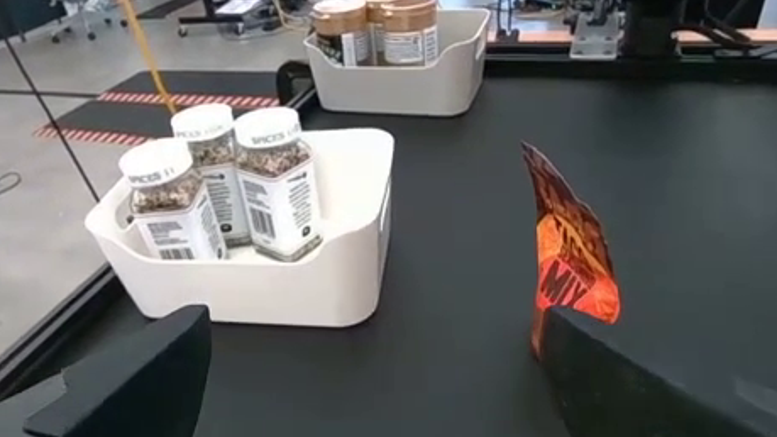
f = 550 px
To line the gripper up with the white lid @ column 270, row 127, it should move five centimetres left and zero centimetres up.
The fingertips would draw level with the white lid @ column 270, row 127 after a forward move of twenty-eight centimetres.
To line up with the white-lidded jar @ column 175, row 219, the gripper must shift left.
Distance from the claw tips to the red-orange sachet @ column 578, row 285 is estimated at twenty-one centimetres.
